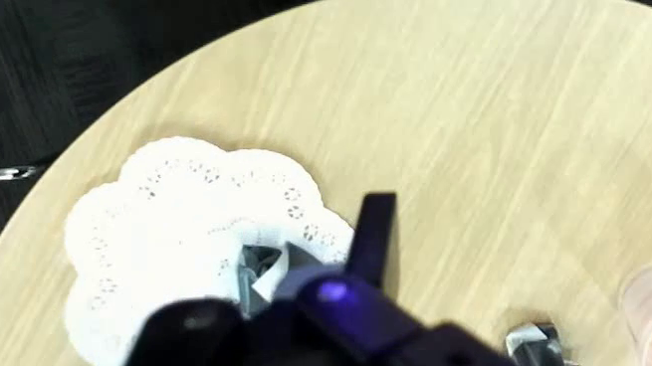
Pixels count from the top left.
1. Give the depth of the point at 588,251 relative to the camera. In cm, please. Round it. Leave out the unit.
59
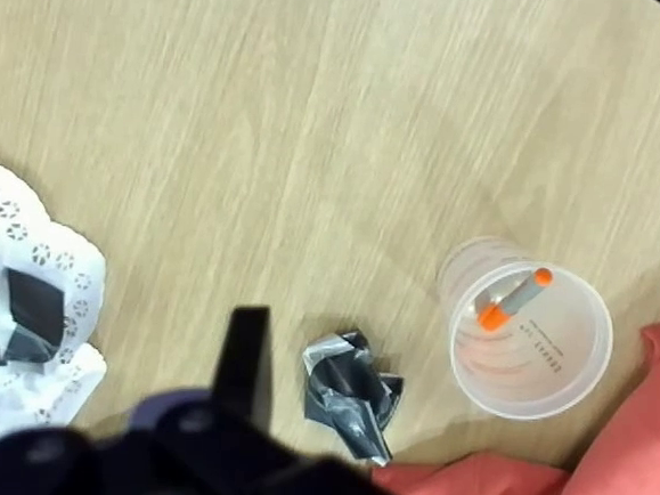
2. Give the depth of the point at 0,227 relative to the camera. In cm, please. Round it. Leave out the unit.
54
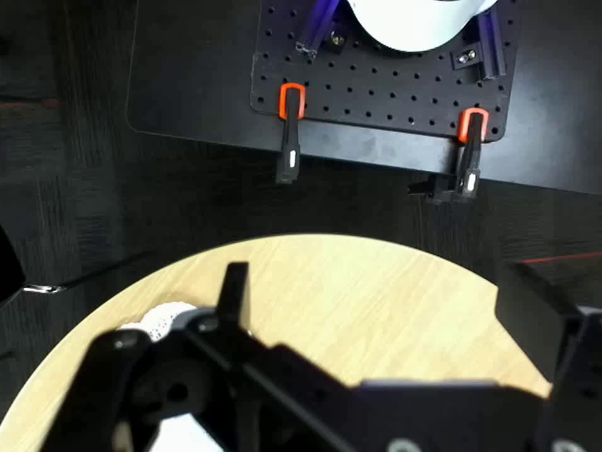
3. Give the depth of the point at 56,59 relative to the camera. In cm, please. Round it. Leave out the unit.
128
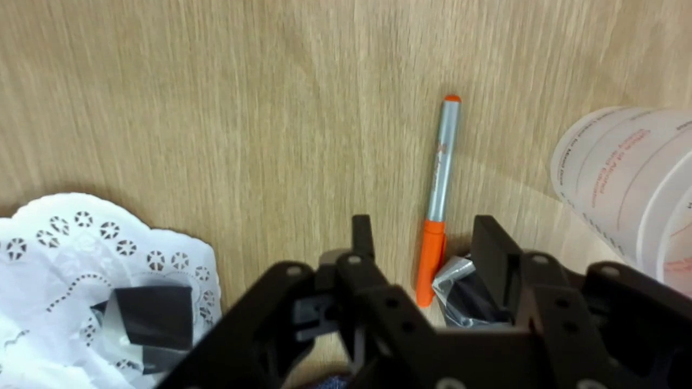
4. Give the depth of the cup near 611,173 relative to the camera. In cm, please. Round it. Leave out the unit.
19
